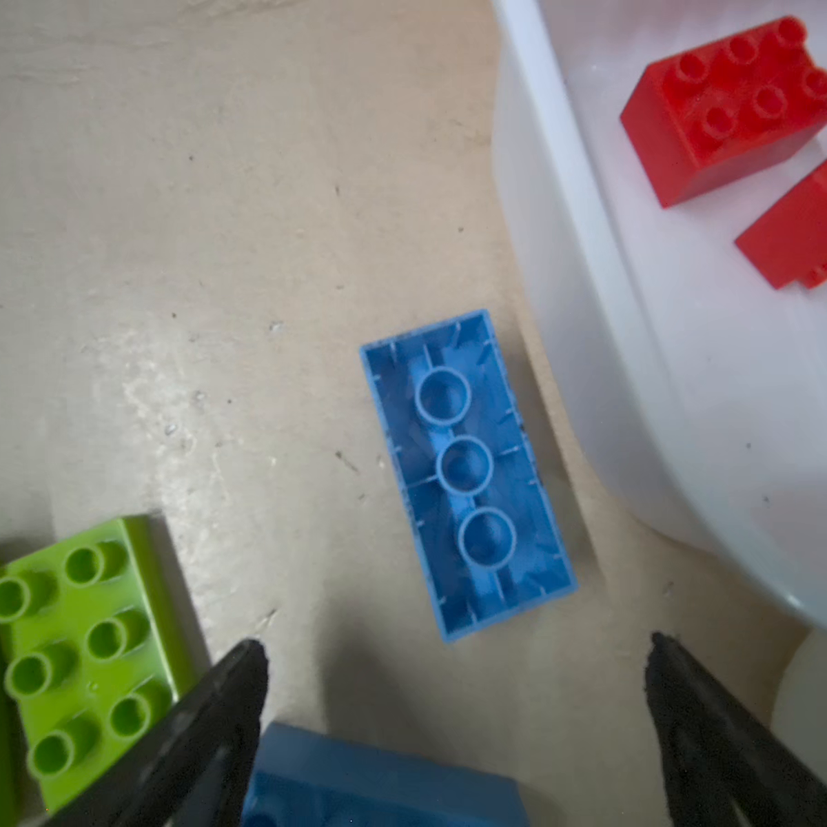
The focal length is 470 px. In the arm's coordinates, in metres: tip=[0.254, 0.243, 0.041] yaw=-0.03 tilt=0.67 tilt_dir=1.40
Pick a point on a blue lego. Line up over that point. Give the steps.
Blue lego: at (493, 558)
Where the gripper would land: (439, 635)
Error right in the picture ≈ 0.009 m
Error up in the picture ≈ 0.020 m
Picture right, in the arm's axes = (cos(yaw), sin(yaw)) = (cos(-0.03), sin(-0.03)) = (1.000, -0.030)
Picture up, in the arm's axes = (-sin(yaw), cos(yaw)) = (0.030, 1.000)
Move = error right * picture right + error up * picture up = 0.009 * (1.000, -0.030) + 0.020 * (0.030, 1.000) = (0.010, 0.020) m
Target = tip + move = (0.254, 0.243) + (0.010, 0.020) = (0.264, 0.263) m
Length of the move = sqrt(0.010^2 + 0.020^2) = 0.022 m
Lined up to begin with (within 0.02 m)? 0.022 >= 0.02, so no
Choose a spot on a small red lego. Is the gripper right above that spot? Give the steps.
Small red lego: at (728, 105)
Where the gripper would land: (439, 635)
Error right in the picture ≈ 0.078 m
Error up in the picture ≈ 0.131 m
Picture right, in the arm's axes = (cos(yaw), sin(yaw)) = (cos(-0.03), sin(-0.03)) = (1.000, -0.030)
Picture up, in the arm's axes = (-sin(yaw), cos(yaw)) = (0.030, 1.000)
Move = error right * picture right + error up * picture up = 0.078 * (1.000, -0.030) + 0.131 * (0.030, 1.000) = (0.082, 0.129) m
Target = tip + move = (0.254, 0.243) + (0.082, 0.129) = (0.336, 0.372) m
Length of the move = sqrt(0.082^2 + 0.129^2) = 0.153 m
Lined up (within 0.02 m)? 0.153 >= 0.02, so no
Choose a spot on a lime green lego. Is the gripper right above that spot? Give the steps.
Lime green lego: at (98, 673)
Where the gripper would land: (439, 635)
Error right in the picture ≈ -0.078 m
Error up in the picture ≈ -0.003 m
Picture right, in the arm's axes = (cos(yaw), sin(yaw)) = (cos(-0.03), sin(-0.03)) = (1.000, -0.030)
Picture up, in the arm's axes = (-sin(yaw), cos(yaw)) = (0.030, 1.000)
Move = error right * picture right + error up * picture up = -0.078 * (1.000, -0.030) + (-0.003) * (0.030, 1.000) = (-0.078, -0.001) m
Target = tip + move = (0.254, 0.243) + (-0.078, -0.001) = (0.176, 0.242) m
Length of the move = sqrt((-0.078)^2 + (-0.001)^2) = 0.078 m
Lined up (within 0.02 m)? 0.078 >= 0.02, so no
